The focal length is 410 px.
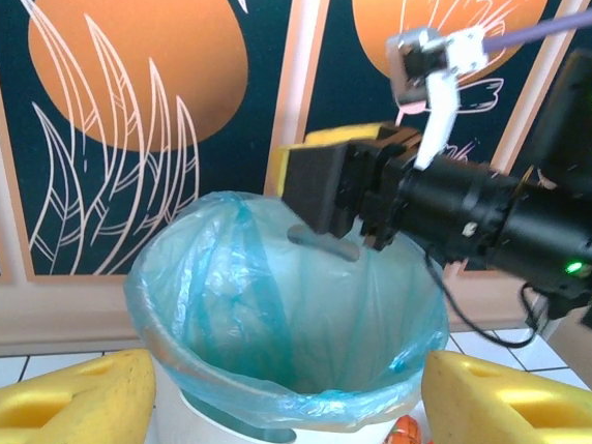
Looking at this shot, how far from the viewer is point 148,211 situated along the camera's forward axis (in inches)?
21.51

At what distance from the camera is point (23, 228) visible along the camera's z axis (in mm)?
516

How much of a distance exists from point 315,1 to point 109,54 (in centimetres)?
23.6

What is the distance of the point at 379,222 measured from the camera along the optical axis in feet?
0.785

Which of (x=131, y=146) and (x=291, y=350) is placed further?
(x=291, y=350)

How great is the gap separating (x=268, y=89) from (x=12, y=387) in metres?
0.470

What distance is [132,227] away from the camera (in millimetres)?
553

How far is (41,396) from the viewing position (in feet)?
0.228

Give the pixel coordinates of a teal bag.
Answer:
(264, 312)

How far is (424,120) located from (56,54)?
46.2 cm

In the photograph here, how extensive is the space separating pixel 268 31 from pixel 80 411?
0.472 metres

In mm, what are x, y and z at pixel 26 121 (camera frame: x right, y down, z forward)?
(-307, -114, 451)

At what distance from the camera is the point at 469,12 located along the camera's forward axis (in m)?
0.510

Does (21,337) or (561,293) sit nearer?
(561,293)

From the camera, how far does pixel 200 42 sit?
454mm

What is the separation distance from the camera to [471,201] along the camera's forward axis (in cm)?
23.4

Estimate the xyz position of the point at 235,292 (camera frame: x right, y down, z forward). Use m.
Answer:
(-0.071, 0.083, 0.480)

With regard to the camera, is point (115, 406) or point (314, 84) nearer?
point (115, 406)
